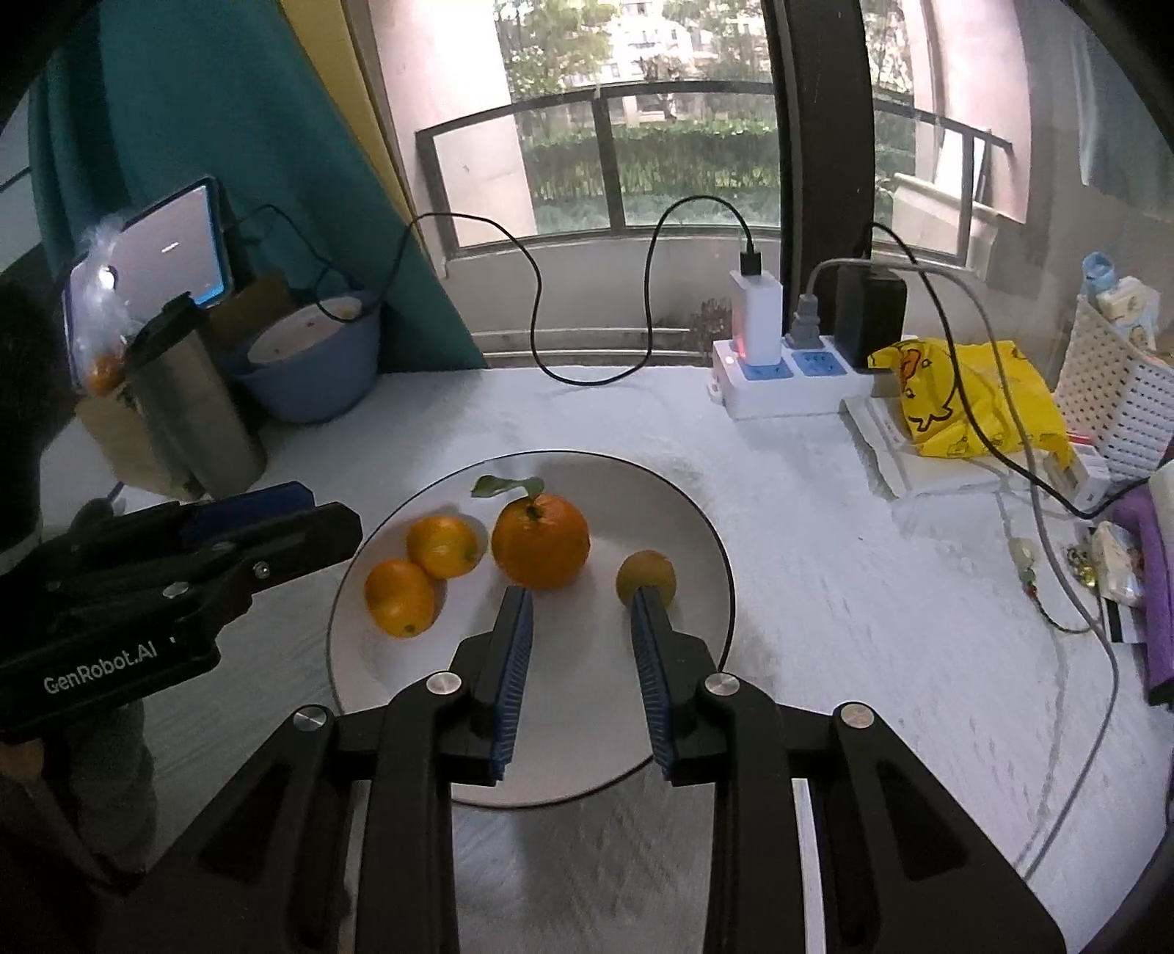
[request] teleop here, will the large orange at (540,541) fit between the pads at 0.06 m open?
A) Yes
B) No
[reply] A
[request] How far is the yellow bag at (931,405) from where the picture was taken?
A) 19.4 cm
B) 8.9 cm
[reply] A
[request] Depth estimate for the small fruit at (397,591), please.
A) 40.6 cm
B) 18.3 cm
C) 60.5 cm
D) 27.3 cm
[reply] B
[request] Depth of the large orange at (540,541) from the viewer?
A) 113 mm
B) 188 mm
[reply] B
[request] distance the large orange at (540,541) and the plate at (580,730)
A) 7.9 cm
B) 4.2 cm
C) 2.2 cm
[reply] A
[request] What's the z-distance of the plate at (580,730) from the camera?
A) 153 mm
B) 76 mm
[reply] A
